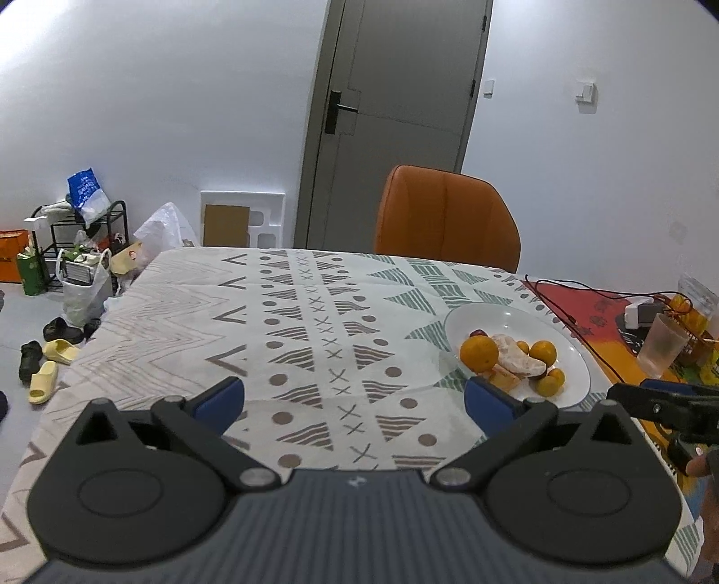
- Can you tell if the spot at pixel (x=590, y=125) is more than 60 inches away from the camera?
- no
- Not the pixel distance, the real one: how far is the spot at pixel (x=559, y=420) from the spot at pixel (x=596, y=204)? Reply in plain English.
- Approximately 46.3 inches.
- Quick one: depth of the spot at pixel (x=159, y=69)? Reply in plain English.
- Roughly 46.0 inches from the viewpoint.
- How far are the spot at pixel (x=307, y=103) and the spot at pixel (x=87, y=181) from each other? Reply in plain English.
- 49.3 inches
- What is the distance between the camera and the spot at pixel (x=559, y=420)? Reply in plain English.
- About 3.1 inches.
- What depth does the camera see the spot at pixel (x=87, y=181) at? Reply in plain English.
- Roughly 49.6 inches from the viewpoint.
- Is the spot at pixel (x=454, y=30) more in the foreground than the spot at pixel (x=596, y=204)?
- no
